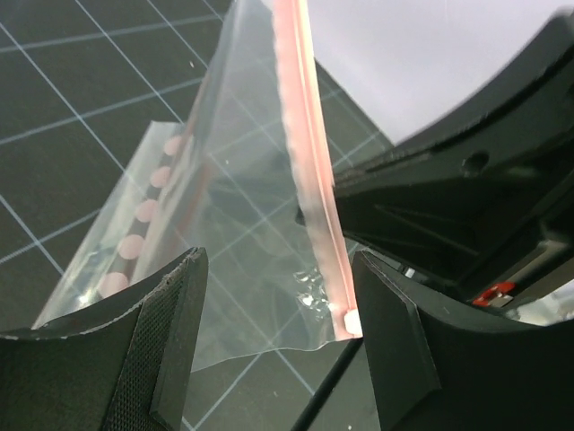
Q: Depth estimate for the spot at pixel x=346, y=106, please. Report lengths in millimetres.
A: about 653 mm
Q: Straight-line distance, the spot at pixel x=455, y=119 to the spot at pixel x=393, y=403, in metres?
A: about 0.105 m
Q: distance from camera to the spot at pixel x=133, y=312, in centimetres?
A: about 8.3 cm
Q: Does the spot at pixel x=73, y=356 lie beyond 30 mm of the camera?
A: yep
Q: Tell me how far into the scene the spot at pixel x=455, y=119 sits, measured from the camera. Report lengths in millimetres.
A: about 138 mm
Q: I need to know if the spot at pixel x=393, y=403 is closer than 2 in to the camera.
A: nope
